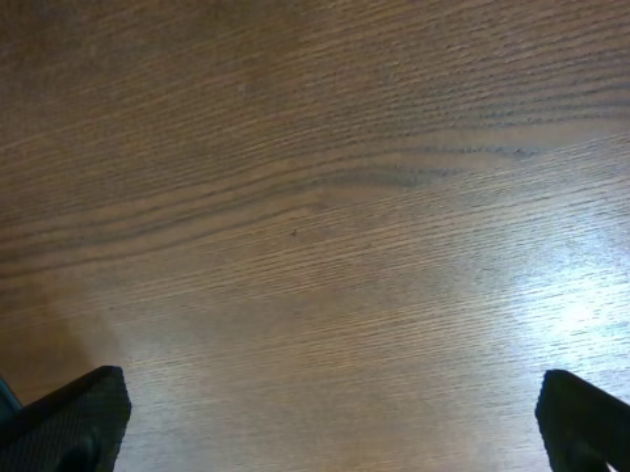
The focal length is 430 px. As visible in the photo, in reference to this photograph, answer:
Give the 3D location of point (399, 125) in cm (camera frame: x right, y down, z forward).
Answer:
(3.7, -4.9, 18.6)

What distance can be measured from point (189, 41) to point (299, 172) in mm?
73

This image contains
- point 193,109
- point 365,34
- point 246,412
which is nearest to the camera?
point 365,34

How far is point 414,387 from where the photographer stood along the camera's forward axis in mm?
242

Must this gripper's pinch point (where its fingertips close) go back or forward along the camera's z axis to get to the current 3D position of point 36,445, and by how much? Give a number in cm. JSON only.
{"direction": "back", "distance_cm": 2.6}

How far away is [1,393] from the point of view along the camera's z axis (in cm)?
27.4

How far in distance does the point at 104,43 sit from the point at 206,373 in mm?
180

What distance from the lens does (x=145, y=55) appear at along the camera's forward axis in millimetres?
186

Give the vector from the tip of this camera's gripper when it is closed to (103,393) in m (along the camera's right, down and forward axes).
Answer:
(-0.047, -0.002, -0.007)

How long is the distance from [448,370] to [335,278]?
0.085 metres

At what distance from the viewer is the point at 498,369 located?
0.758ft

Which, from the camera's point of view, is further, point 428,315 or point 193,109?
point 428,315

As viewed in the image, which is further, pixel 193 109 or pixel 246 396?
pixel 246 396

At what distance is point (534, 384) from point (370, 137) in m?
0.167

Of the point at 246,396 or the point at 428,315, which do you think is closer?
the point at 428,315

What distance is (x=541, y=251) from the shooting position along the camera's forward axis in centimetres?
20.1

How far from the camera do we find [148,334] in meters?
0.248

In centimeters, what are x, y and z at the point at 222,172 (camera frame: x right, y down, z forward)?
(-4.4, -3.0, 20.4)

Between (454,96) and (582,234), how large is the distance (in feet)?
0.297

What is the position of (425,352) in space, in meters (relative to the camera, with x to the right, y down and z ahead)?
(0.061, 0.064, 0.232)

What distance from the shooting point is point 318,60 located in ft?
0.587

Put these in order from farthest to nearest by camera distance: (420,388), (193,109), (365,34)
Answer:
(420,388)
(193,109)
(365,34)

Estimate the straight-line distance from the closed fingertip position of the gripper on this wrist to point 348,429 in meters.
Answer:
0.187

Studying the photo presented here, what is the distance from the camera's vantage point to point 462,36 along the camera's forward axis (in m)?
0.169

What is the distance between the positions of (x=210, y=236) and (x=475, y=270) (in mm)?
134

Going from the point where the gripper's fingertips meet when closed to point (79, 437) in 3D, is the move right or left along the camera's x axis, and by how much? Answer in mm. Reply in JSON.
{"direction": "left", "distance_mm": 47}

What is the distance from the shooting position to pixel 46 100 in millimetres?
199
